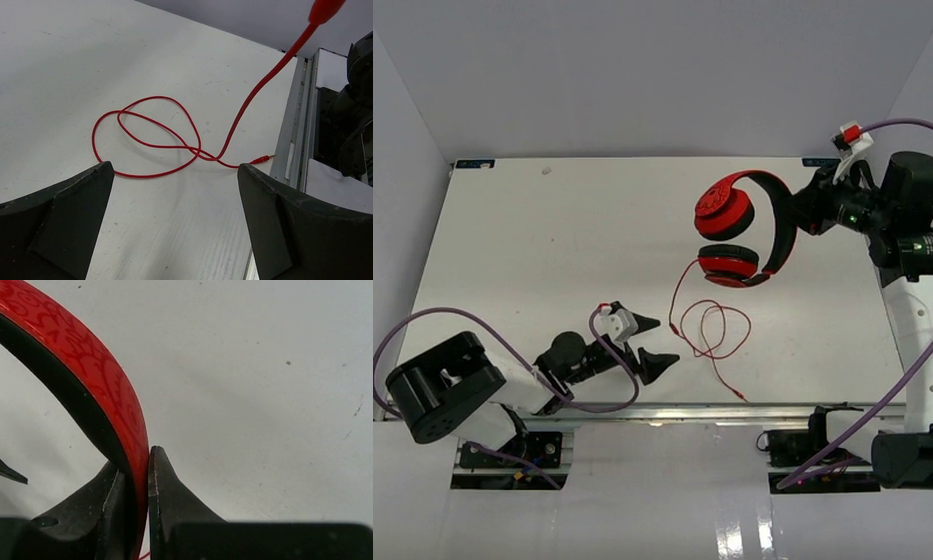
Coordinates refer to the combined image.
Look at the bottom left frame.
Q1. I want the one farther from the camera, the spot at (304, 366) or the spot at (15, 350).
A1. My answer is the spot at (304, 366).

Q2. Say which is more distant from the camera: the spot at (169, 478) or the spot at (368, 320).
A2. the spot at (368, 320)

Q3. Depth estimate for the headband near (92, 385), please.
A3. Its depth is about 10.2 cm.

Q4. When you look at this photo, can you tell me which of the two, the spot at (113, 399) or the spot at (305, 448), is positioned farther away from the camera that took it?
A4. The spot at (305, 448) is more distant.

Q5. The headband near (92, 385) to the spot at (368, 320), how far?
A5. approx 53.8 cm

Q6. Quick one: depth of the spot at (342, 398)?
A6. Around 50.1 cm.

